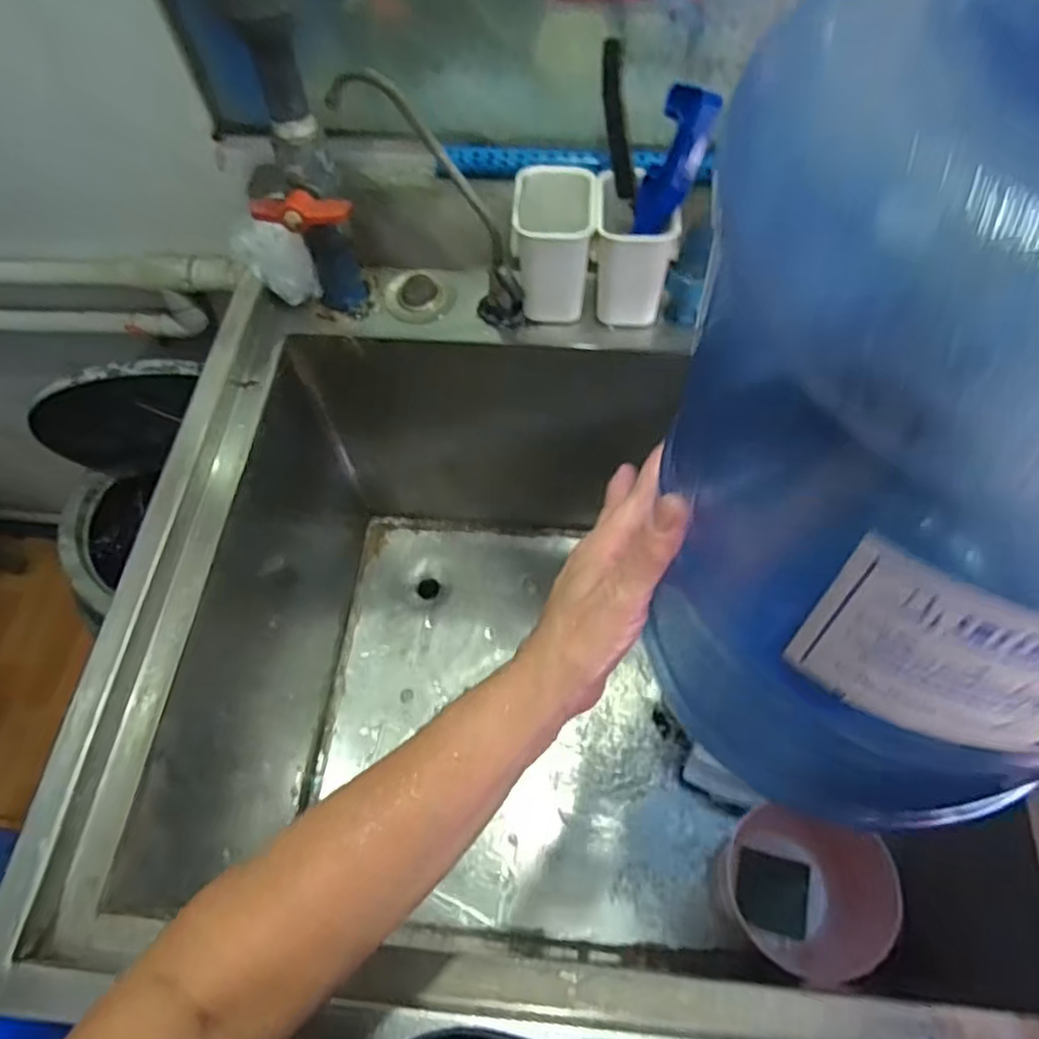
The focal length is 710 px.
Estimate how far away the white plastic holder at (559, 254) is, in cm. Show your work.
Endpoints: (553, 165), (553, 324)
Physical size ~ 14.9 cm
Apparent size = 324 - 165 = 159 px
Distance = focal length * physical size / apparent size = 710 * 14.9 / 159 = 66.5 cm
